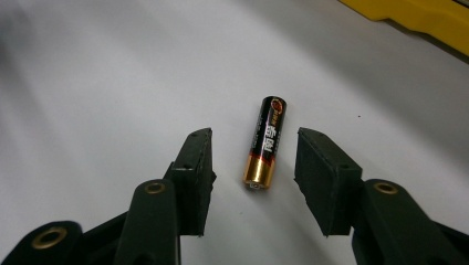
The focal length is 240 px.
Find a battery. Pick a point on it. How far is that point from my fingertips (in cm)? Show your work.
Where the fingertips would meet: at (253, 146), depth ≈ 11.2 cm
Battery: at (266, 139), depth ≈ 12.2 cm
Forward = object depth − fingertip depth = 12.2 − 11.2 = 1.0 cm
Right of the fingertips ≈ 0.7 cm
Down from the fingertips ≈ -0.3 cm
Straight-line distance = √(forward² + right² + down²) = √(1.0² + 0.7² + (-0.3)²) = 1.3 cm
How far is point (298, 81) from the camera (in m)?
0.148
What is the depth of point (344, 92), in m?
0.142
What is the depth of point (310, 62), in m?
0.153
